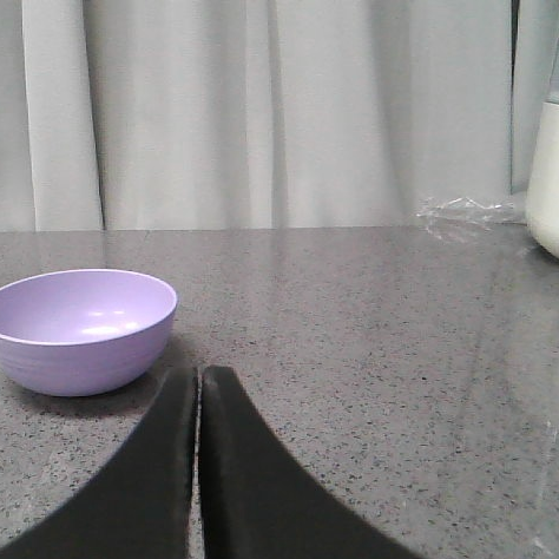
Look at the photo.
Along the gripper's pointing direction, the lavender bowl lies ahead of the fingertips by 30 cm.
Aligning the TCP with the lavender bowl requires a shift to the left.
